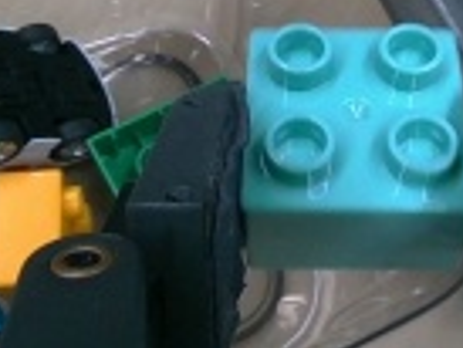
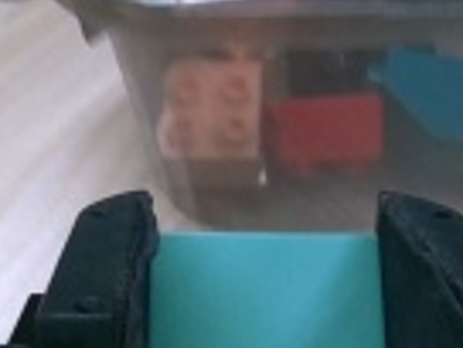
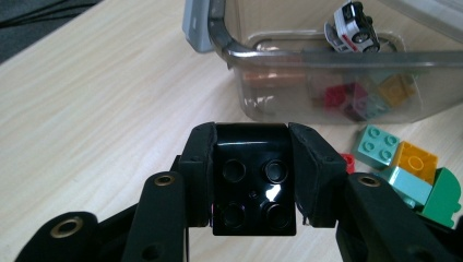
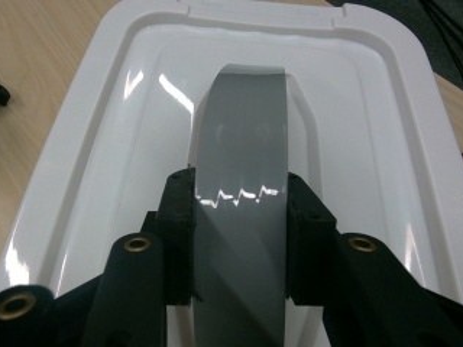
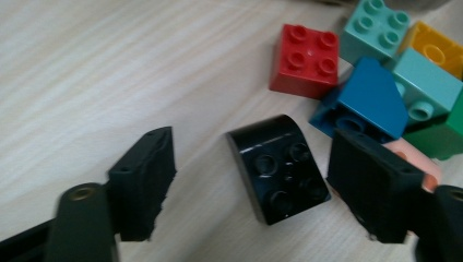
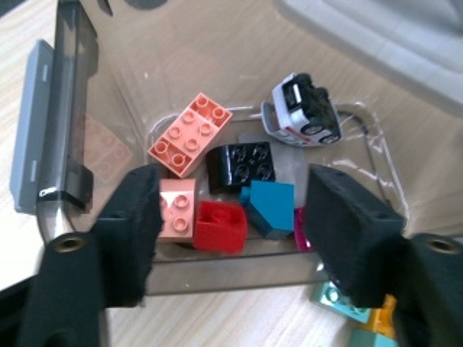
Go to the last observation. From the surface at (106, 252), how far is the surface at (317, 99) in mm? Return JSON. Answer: {"value_mm": 200}
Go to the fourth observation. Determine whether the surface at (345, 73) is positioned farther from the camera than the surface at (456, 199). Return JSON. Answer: {"value": true}
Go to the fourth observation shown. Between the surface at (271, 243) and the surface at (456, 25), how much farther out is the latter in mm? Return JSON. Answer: {"value_mm": 1284}
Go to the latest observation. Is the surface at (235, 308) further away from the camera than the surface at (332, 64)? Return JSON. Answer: {"value": false}
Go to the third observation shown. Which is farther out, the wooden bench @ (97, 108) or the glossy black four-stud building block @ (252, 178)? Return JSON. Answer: {"value": "wooden bench"}
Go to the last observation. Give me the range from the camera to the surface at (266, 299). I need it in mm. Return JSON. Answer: {"value_mm": 221}
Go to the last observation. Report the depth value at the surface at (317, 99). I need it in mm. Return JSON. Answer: {"value_mm": 234}
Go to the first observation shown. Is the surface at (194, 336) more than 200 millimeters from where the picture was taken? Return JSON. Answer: {"value": false}
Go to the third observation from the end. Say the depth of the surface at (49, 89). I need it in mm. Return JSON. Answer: {"value_mm": 320}
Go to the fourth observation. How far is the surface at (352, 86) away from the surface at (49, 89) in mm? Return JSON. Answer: {"value_mm": 303}
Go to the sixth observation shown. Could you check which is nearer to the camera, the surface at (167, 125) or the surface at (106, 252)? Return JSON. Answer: {"value": "surface at (106, 252)"}
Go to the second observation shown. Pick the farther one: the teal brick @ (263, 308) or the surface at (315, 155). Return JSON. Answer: {"value": "surface at (315, 155)"}
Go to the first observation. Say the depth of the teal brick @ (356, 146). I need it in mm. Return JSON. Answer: {"value_mm": 93}
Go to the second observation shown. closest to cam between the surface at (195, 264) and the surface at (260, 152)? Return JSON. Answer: {"value": "surface at (195, 264)"}
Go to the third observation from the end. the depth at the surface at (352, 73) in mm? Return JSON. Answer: {"value_mm": 168}
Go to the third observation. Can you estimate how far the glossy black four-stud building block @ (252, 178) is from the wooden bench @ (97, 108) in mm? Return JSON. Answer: {"value_mm": 250}
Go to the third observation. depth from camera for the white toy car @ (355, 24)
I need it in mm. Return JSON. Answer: {"value_mm": 228}
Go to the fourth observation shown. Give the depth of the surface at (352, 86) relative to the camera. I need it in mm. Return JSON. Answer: {"value_mm": 163}
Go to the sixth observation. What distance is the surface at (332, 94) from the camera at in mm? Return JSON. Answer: {"value_mm": 289}
